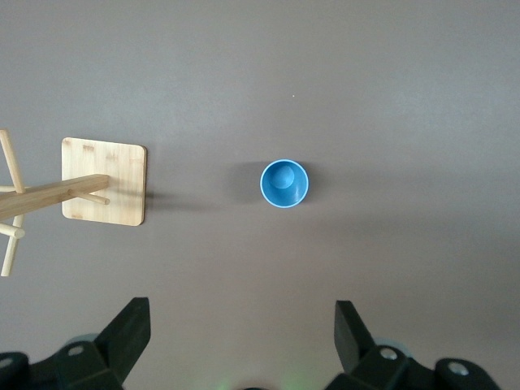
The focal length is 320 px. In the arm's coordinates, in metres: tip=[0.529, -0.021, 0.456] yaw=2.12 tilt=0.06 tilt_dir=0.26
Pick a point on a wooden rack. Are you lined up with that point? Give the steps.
Wooden rack: pixel (49, 199)
Going straight down, the gripper lands at: (261, 195)
Gap right in the image: about -0.292 m
Gap up in the image: about 0.026 m
Image right, in the arm's axes = (cos(yaw), sin(yaw)) = (cos(2.12), sin(2.12)) = (-0.522, 0.853)
Image up, in the arm's axes = (-sin(yaw), cos(yaw)) = (-0.853, -0.522)
Move = gap right * image right + gap up * image up = -0.292 * (-0.522, 0.853) + 0.026 * (-0.853, -0.522) = (0.130, -0.263) m
New position = tip + move = (0.529, -0.021) + (0.130, -0.263) = (0.659, -0.284) m
Length of the move = sqrt(0.130^2 + (-0.263)^2) = 0.293 m
Lined up (within 0.02 m)? 0.293 >= 0.02, so no
